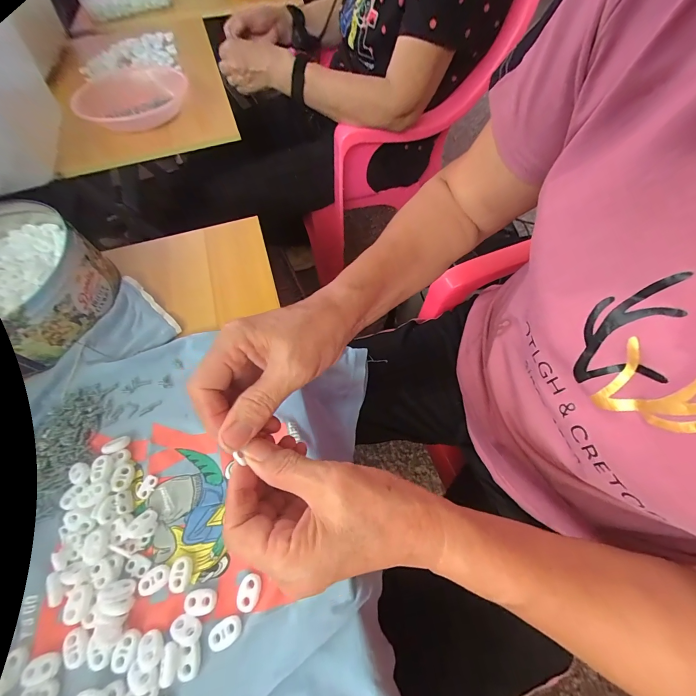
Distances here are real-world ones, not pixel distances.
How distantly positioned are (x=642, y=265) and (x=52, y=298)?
460mm

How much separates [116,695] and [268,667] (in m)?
0.098

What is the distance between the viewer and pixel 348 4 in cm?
62.4

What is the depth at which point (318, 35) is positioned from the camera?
0.739 meters

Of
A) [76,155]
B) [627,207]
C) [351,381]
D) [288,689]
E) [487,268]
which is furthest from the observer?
[76,155]

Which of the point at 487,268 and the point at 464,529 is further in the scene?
the point at 487,268

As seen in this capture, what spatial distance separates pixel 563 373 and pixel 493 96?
21.8cm

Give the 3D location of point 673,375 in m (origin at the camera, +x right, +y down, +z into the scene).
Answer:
(0.169, 0.014, 0.164)

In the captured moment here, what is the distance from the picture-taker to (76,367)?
321mm

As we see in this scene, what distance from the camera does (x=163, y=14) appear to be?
84.3 cm

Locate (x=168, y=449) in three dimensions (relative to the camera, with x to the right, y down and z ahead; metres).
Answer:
(-0.164, 0.093, 0.289)

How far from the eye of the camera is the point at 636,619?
0.570 feet

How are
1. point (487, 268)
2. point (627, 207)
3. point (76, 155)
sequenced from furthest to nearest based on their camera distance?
point (76, 155) → point (487, 268) → point (627, 207)

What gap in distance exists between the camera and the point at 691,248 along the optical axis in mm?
155

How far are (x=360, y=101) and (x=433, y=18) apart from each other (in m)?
0.161

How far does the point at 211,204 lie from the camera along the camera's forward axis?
712mm

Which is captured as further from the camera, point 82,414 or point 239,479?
point 82,414

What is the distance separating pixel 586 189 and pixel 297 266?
3.146 ft

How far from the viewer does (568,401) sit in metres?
0.219

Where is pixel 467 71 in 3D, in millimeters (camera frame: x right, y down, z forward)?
(224, -519, 593)

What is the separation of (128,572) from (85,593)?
27mm

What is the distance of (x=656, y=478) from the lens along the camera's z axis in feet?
0.576

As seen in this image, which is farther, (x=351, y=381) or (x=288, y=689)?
(x=351, y=381)
